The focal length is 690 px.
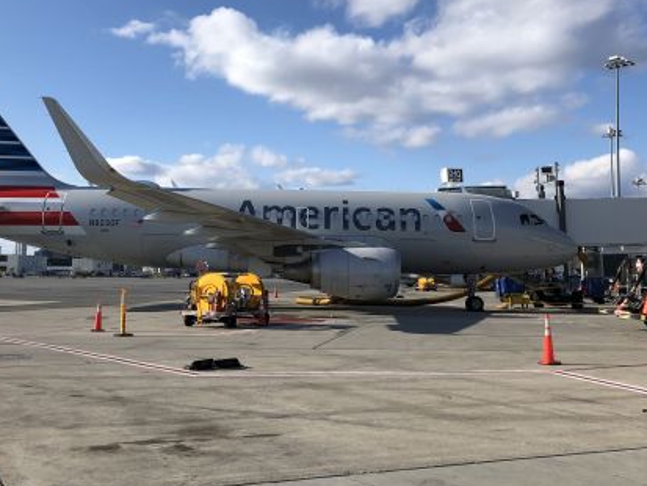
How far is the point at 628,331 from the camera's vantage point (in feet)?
64.2

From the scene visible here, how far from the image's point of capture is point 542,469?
602 cm

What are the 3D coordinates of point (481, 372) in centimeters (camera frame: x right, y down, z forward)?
(254, 208, 1168)

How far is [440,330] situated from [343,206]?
8451mm

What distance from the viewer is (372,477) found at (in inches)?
222

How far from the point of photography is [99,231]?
81.7 ft

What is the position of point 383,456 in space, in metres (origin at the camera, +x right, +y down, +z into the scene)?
(0.51, 1.86, 6.26)

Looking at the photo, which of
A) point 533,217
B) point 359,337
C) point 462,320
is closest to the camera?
point 359,337

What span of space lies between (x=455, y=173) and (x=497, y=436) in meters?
58.8

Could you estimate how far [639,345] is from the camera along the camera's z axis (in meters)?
16.1

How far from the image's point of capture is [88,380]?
9.96 m

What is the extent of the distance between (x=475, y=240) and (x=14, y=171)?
58.0ft

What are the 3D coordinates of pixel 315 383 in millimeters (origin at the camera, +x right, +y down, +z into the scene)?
(-128, 2010, 10151)

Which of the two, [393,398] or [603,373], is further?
[603,373]

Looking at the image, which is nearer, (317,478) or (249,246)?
(317,478)

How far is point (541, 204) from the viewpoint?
47888mm

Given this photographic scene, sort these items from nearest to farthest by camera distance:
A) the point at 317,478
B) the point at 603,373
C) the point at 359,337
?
the point at 317,478 < the point at 603,373 < the point at 359,337

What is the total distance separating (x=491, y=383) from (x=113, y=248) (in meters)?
18.0

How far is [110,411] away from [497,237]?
2092 centimetres

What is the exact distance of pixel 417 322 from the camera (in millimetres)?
20882

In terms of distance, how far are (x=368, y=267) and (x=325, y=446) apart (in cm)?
1523

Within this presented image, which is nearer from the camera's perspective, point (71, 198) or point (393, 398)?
point (393, 398)

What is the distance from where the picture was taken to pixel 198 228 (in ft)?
78.2
